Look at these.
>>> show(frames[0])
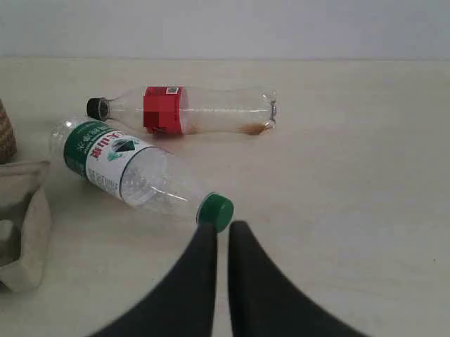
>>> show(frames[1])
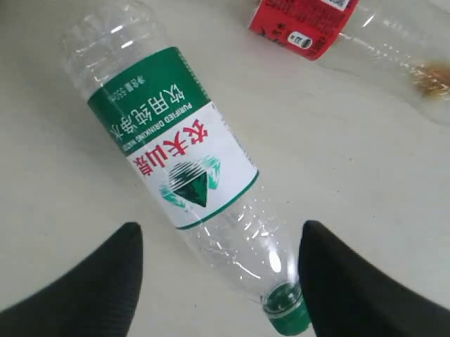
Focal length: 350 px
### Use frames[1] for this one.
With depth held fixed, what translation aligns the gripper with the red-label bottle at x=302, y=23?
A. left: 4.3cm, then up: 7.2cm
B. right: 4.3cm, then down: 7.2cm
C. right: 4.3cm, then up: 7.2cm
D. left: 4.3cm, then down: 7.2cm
C.

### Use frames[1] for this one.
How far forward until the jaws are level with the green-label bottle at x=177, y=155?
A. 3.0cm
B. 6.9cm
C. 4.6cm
B.

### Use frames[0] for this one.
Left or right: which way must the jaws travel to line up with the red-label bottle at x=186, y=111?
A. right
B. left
B.

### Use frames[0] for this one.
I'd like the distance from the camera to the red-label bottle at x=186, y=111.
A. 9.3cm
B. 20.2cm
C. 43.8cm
C.

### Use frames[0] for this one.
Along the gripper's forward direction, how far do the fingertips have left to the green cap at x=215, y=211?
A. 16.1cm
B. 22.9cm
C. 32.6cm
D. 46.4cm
A.

